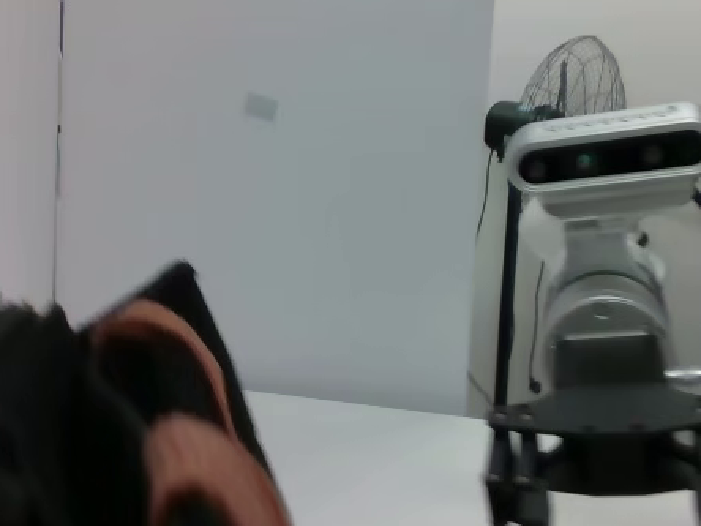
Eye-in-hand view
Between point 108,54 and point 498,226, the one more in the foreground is point 108,54.
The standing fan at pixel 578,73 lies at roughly 2600mm from the camera.
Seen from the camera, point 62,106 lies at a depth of 901mm.
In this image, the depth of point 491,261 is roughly 2843mm.
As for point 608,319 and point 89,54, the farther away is point 89,54.
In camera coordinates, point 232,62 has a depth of 875mm.
